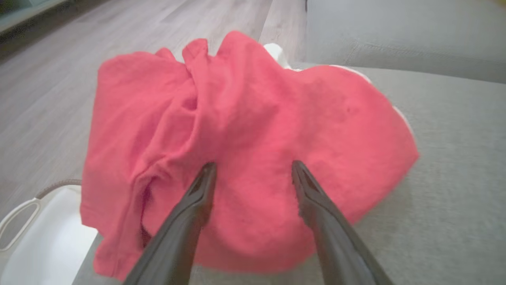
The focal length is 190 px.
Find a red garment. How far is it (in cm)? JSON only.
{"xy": [253, 131], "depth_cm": 10.3}
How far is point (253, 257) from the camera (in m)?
0.090
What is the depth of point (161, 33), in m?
1.208
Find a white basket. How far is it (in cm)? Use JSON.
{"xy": [39, 237], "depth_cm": 39.3}
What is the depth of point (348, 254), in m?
0.059
